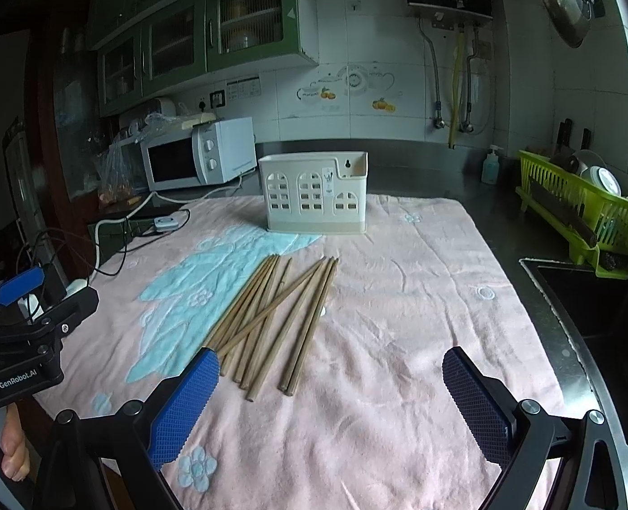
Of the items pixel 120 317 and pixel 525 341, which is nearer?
pixel 525 341

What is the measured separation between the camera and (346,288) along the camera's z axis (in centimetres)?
36.4

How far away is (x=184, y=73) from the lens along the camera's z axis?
844mm

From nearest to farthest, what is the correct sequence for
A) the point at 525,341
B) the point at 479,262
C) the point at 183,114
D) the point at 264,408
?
the point at 264,408 < the point at 525,341 < the point at 479,262 < the point at 183,114

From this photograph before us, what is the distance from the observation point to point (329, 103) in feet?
3.62

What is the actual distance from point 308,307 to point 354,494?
224mm

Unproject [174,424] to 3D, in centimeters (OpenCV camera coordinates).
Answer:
(-4.5, 5.2, 6.7)

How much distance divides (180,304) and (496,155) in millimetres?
1153

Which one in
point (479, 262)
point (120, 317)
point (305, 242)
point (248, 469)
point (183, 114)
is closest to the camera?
point (248, 469)

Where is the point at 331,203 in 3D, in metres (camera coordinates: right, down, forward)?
(0.030, -0.093, 0.490)

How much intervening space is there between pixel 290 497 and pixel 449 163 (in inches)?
50.27

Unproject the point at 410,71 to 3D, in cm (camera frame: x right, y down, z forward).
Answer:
(39.8, -79.8, 94.9)

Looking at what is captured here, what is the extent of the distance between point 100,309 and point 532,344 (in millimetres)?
626

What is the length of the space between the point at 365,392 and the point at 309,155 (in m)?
0.43

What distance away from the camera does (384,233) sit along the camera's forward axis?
504mm

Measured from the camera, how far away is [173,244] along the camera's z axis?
0.54 metres

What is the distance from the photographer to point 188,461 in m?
0.17

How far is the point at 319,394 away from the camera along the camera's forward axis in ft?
0.75

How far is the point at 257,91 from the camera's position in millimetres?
1130

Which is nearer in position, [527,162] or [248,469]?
[248,469]

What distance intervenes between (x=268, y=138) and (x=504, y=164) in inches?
41.64

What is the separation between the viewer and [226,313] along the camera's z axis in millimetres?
333

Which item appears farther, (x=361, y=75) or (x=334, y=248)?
(x=361, y=75)
